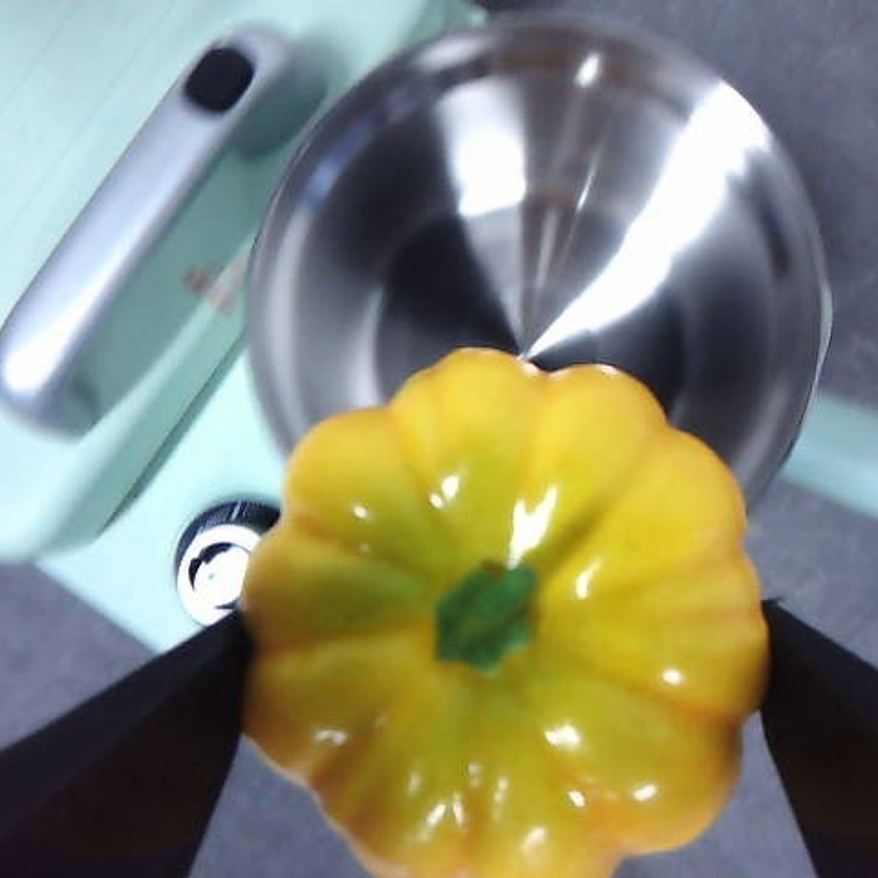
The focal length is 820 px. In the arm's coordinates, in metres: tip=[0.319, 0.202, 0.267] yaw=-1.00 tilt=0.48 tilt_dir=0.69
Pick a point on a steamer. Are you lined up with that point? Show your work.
Steamer: at (540, 238)
Spot straight below the gripper: (505, 634)
Offset right in the picture ≈ 0.004 m
Offset up in the picture ≈ 0.108 m
Picture right, in the arm's axes = (cos(yaw), sin(yaw)) = (cos(-1.00), sin(-1.00)) = (0.540, -0.841)
Picture up, in the arm's axes = (-sin(yaw), cos(yaw)) = (0.841, 0.540)
Move = offset right × picture right + offset up × picture up = 0.004 × (0.540, -0.841) + 0.108 × (0.841, 0.540) = (0.093, 0.055) m
New position = tip + move = (0.319, 0.202) + (0.093, 0.055) = (0.412, 0.257) m
Length of the move = √(0.093² + 0.055²) = 0.108 m
Lined up (within 0.02 m)? 0.108 ≥ 0.02, so no
